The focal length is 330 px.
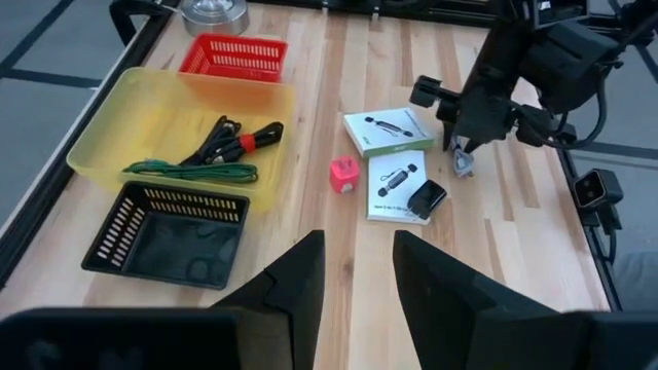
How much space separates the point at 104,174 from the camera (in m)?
0.397

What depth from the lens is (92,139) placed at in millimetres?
430

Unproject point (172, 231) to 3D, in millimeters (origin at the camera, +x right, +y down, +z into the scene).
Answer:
(-202, 56, 422)

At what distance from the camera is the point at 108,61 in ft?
6.089

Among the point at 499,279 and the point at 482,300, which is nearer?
the point at 482,300

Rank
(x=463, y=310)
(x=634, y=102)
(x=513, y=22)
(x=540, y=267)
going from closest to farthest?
(x=463, y=310) → (x=513, y=22) → (x=540, y=267) → (x=634, y=102)

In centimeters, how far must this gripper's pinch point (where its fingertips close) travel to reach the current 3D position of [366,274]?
31.8

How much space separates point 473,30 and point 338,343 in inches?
27.03

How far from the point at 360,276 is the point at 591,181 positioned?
0.354m

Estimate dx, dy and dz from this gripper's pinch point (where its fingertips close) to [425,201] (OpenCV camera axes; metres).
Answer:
(0.108, -0.002, 0.309)

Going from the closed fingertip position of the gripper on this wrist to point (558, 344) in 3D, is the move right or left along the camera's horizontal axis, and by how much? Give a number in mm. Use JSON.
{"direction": "right", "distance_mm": 17}

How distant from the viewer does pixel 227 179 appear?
452 mm

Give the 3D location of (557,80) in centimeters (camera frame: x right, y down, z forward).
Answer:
(23.0, -10.9, 33.4)

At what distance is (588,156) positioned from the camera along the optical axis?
66.89 inches

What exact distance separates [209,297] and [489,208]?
0.393m

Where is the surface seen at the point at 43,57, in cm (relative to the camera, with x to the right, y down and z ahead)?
(-160.7, -73.3, 184.3)

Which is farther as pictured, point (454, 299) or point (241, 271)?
point (241, 271)

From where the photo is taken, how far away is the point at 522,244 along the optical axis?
0.449m

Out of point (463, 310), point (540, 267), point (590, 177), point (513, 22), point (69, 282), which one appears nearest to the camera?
point (463, 310)

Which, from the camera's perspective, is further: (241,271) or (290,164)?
(290,164)

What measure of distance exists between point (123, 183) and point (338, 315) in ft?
1.001

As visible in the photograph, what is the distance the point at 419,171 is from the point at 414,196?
0.233 feet

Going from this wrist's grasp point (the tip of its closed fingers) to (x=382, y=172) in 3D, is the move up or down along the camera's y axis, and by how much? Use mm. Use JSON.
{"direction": "up", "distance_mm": 42}

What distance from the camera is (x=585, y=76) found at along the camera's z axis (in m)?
0.328

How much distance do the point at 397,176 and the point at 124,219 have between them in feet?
1.160

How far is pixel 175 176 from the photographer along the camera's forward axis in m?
0.437

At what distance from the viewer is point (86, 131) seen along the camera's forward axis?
422 mm
